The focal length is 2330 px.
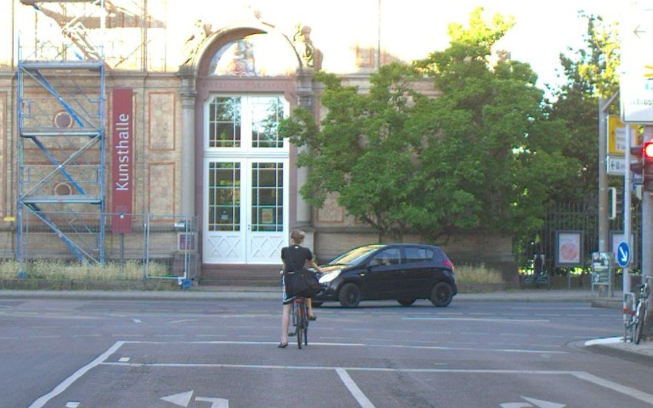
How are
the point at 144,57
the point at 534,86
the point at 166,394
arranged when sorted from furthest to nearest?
1. the point at 144,57
2. the point at 534,86
3. the point at 166,394

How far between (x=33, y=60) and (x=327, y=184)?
411 inches

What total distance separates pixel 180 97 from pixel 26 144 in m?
4.97

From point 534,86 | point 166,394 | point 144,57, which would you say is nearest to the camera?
point 166,394

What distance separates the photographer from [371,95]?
222ft

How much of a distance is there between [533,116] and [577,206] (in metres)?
9.98

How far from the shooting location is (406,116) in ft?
221

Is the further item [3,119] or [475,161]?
[3,119]

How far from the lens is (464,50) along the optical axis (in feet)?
226

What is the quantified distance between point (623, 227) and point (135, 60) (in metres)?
16.0

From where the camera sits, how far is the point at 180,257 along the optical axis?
2819 inches

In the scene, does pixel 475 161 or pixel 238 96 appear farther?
pixel 238 96

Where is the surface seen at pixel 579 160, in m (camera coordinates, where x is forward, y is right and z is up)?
(67.29, 7.24, 1.23)

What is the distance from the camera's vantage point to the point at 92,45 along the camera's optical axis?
233 feet

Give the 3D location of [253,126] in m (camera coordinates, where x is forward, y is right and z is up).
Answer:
(72.27, -2.26, 2.38)

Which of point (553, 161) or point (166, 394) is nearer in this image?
point (166, 394)

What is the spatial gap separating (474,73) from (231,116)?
27.6 feet

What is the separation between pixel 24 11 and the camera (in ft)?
235

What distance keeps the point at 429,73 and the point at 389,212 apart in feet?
16.0

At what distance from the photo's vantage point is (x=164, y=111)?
71.8 m

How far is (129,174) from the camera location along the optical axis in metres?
71.8

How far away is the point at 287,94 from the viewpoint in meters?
72.2

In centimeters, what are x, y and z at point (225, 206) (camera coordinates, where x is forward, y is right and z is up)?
(7203, -313, -9)
